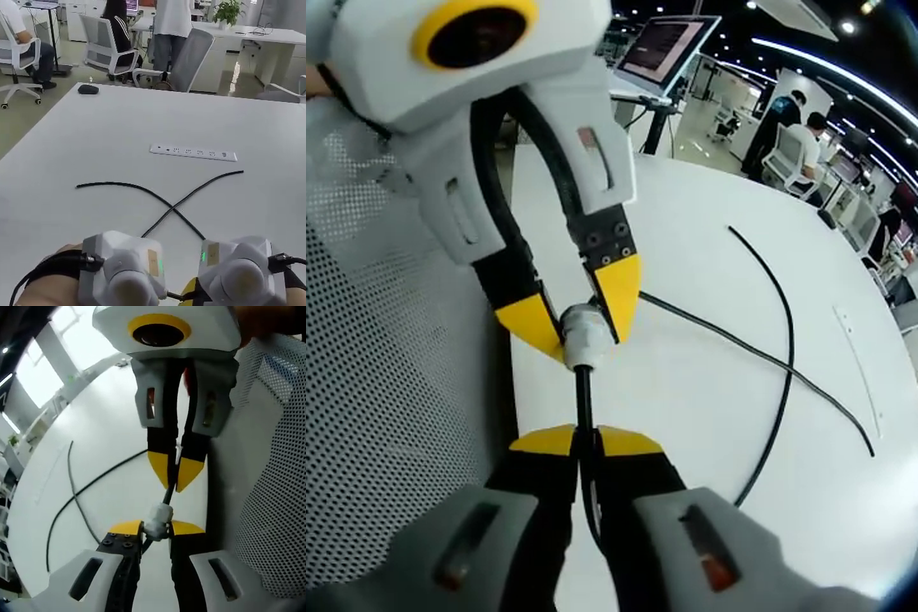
Q1. So how far away from us is pixel 755,159 in this picture (centimetres)? No need to be exact.
A1. Roughly 297 centimetres.

Q2. Pixel 578,142 from pixel 727,203, distance (centimetres)? No need to be exact.
A2. Roughly 53 centimetres.

Q3. Find the depth of pixel 727,203. Measure in centimetres. No need to be exact.
A3. Roughly 51 centimetres.

Q4. How much farther from the viewer is pixel 760,131 than pixel 578,142 (centimetres)? No need to be exact.
A4. Roughly 261 centimetres.

